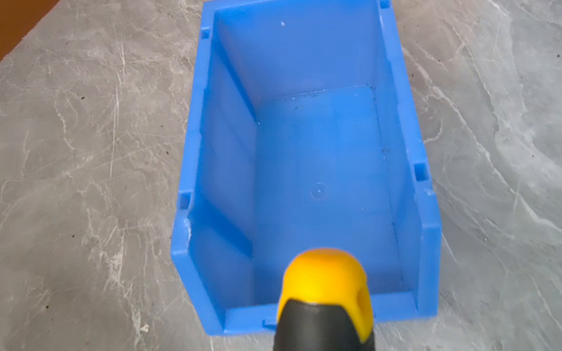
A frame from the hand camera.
* **depth at pixel (286,35):** 12 in.
* **closer to viewer pixel (22,243) vs pixel (392,317):** Pixel (392,317).
* **3D distance between pixel (392,317) and pixel (211,295):** 5 in.
